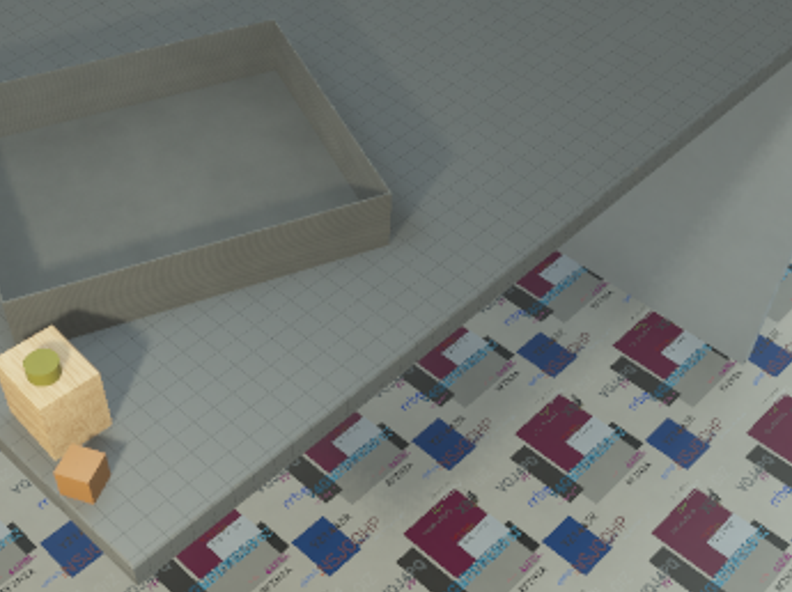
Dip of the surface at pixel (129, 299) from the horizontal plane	90 deg
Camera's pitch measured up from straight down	44 deg
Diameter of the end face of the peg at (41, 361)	0.03 m
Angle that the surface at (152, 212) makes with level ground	0 deg
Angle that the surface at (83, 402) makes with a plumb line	0 deg
